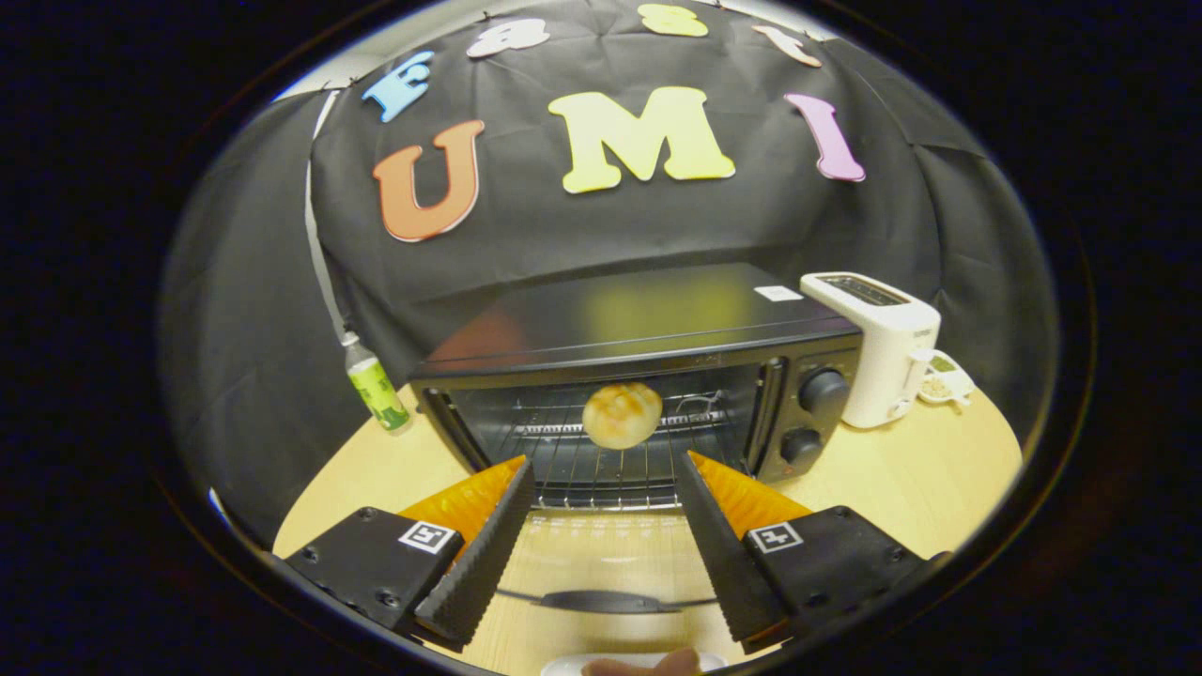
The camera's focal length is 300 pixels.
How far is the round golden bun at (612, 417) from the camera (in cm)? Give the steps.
Real span: about 6.6 cm
Edge pixels: (581, 421), (661, 413)
Apparent span = sqrt((661 - 581)^2 + (421 - 413)^2) = 80 px
Depth = focal length * real span / apparent span = 300 * 6.6 / 80 = 24.8 cm
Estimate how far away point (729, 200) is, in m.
0.499
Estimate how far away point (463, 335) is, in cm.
24.5
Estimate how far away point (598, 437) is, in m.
0.239
